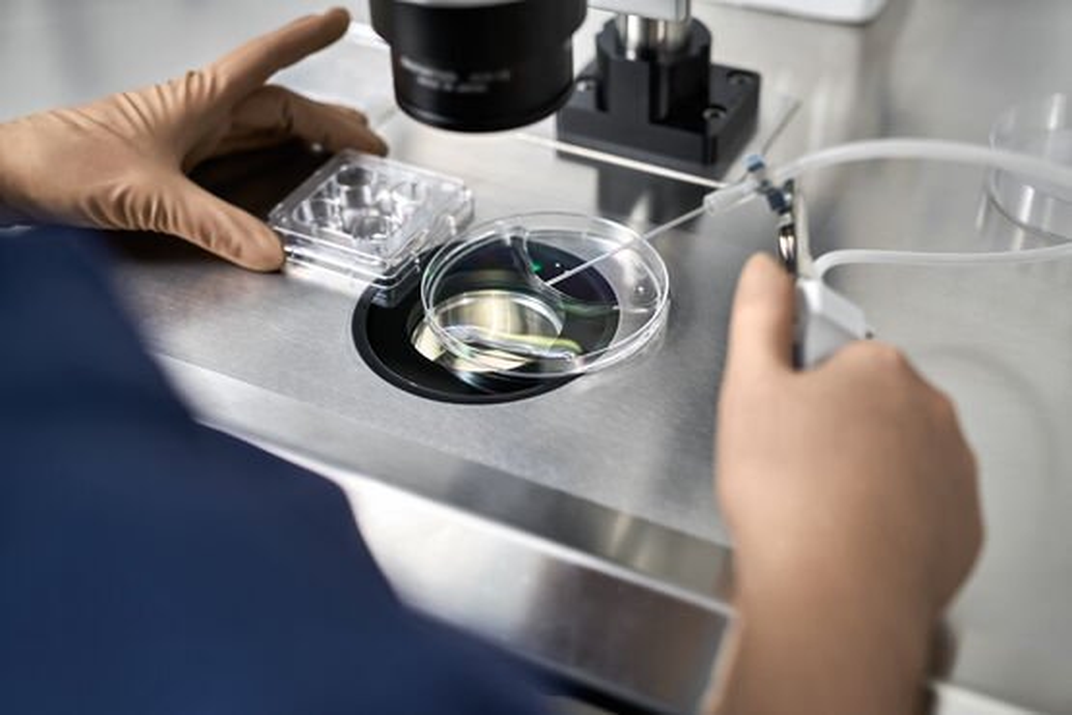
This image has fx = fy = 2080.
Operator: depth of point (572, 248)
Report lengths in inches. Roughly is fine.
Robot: 31 in from the camera.
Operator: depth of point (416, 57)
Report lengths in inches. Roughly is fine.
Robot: 27 in from the camera.
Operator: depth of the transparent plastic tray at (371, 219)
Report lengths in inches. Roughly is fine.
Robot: 32 in from the camera.
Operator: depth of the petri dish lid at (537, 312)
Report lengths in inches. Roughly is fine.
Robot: 30 in from the camera.
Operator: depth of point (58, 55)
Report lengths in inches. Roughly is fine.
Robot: 37 in from the camera.
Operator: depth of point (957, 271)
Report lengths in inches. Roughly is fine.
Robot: 31 in from the camera.
